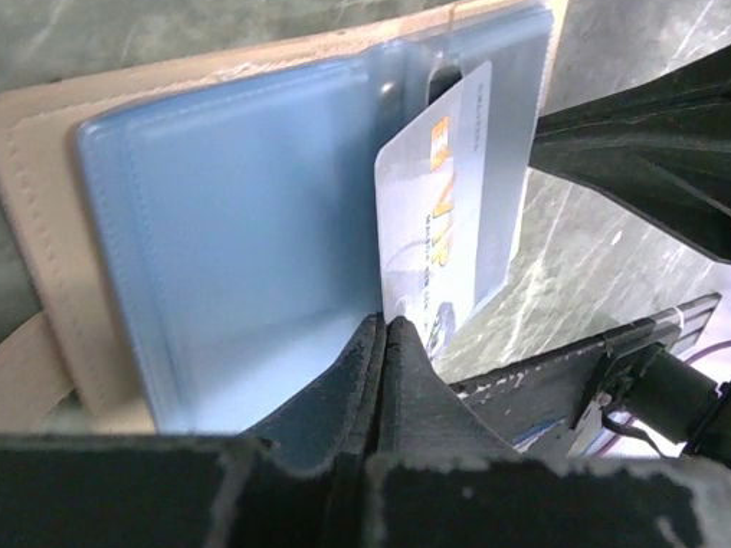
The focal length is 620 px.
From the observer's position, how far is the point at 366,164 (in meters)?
0.147

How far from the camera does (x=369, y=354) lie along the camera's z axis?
116 mm

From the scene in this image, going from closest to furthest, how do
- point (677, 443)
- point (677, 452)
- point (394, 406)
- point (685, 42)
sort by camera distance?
point (394, 406) < point (685, 42) < point (677, 443) < point (677, 452)

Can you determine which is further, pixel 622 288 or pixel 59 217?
pixel 622 288

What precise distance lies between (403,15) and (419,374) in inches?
3.46

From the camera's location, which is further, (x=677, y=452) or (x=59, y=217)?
(x=677, y=452)

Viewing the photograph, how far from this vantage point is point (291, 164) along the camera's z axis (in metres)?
0.133

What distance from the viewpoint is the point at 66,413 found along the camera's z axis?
137mm

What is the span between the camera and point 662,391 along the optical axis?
0.481 metres

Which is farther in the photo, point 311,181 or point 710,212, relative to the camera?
point 710,212

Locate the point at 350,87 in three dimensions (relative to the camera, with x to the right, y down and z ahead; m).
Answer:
(-0.003, -0.041, 0.135)

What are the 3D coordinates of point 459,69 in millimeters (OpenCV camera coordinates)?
(23, -51, 151)

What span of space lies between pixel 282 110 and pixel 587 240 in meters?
0.224

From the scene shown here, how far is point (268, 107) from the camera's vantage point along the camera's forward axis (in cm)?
12.3

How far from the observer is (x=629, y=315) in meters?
0.447

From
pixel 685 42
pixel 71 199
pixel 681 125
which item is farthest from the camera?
pixel 685 42

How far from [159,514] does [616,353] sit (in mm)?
463

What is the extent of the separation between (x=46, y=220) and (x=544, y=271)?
0.732 ft

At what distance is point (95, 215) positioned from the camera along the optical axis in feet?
0.369

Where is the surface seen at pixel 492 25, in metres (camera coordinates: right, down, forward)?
(0.033, -0.065, 0.157)

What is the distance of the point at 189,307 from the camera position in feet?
0.429

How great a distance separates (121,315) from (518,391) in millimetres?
269
